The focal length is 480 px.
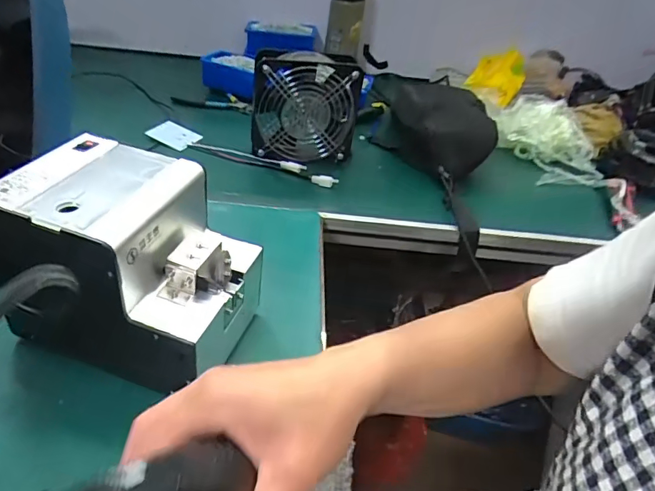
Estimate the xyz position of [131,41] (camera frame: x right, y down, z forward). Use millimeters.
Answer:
(-554, -575, 1299)

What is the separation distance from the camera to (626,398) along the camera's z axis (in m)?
0.252

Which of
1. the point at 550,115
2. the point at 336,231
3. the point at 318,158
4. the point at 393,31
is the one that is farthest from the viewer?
the point at 393,31

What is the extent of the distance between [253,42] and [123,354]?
2.684 feet

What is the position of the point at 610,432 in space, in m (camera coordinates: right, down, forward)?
(0.138, 0.092, 0.248)

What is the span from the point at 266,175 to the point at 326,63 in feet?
0.570

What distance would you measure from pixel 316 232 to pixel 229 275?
0.201 metres

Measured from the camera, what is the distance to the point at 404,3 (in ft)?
2.589

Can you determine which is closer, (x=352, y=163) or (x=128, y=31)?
(x=352, y=163)

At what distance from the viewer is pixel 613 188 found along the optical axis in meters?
0.752

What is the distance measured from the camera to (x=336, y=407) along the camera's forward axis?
223mm

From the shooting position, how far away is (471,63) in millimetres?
1074

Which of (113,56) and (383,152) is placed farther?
(113,56)

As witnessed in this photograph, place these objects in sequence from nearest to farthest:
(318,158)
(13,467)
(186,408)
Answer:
(186,408) → (13,467) → (318,158)

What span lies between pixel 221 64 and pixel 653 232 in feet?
2.638

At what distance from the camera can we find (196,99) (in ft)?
2.894

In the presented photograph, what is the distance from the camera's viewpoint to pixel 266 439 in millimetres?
210

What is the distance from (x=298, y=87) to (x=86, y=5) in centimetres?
96.2

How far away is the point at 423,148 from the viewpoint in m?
0.736

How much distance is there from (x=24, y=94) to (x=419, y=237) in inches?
18.79

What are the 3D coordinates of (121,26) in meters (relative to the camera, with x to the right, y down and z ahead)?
(-0.579, -0.615, 1.290)

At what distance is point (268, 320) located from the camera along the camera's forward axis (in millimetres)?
465
